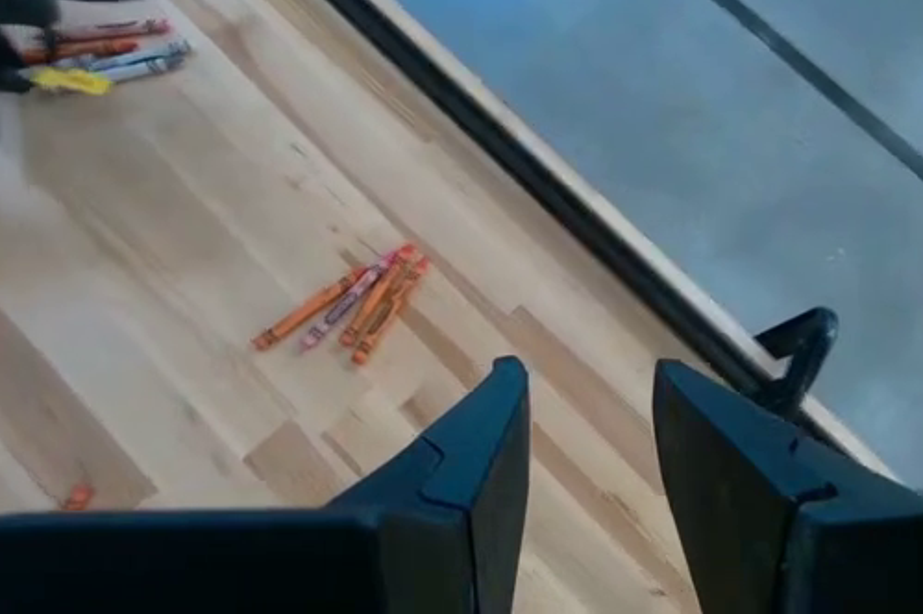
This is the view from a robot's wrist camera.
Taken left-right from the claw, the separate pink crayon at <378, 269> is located 13.0 cm to the left.
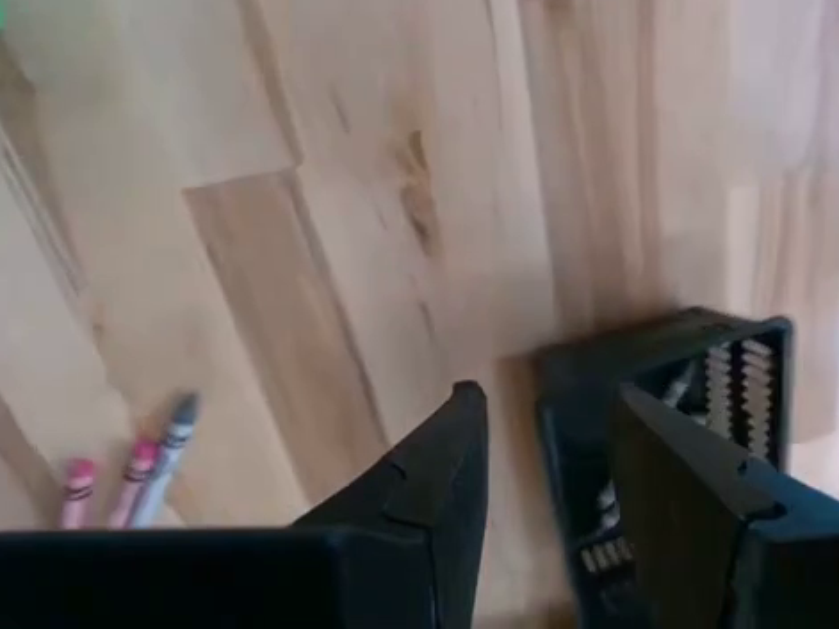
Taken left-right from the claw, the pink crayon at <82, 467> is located 18.1 cm to the left.
